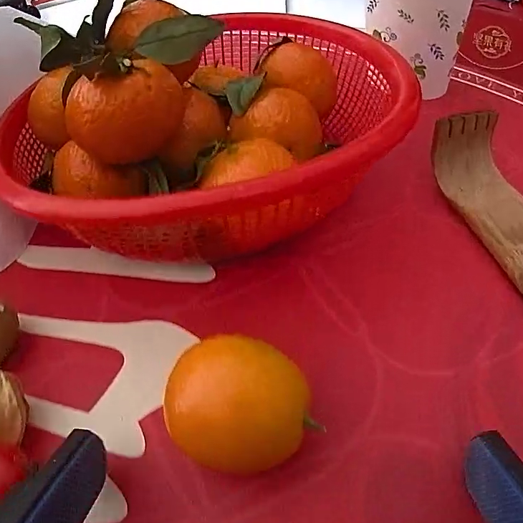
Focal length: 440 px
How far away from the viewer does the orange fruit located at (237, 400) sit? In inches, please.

3.7

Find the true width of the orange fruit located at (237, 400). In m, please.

0.034

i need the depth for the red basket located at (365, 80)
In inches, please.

6.9

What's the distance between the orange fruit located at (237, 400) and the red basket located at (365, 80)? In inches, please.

6.0

